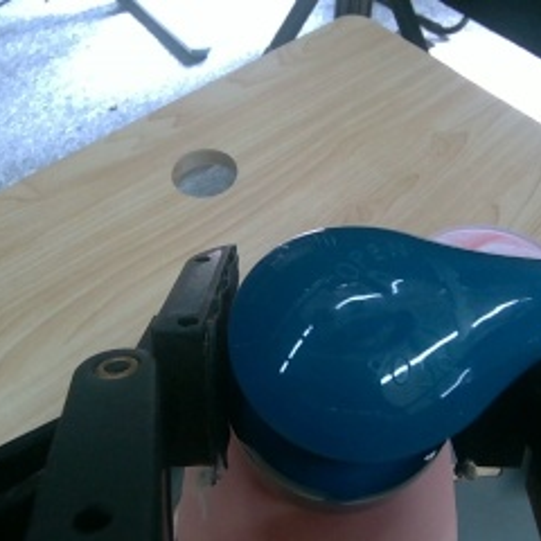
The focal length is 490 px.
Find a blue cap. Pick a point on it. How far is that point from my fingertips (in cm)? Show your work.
Where the fingertips would meet: pixel (325, 303), depth ≈ 11.4 cm
Blue cap: pixel (382, 348), depth ≈ 7.0 cm
Ahead = object depth - fingertip depth = 7.0 - 11.4 = -4.4 cm
Right of the fingertips ≈ 0.4 cm
Down from the fingertips ≈ 0.4 cm
Total distance = √(ahead² + right² + down²) = √((-4.4)² + 0.4² + 0.4²) = 4.4 cm
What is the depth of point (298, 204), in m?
0.358
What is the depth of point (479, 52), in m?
1.236
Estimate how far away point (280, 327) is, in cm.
7.3
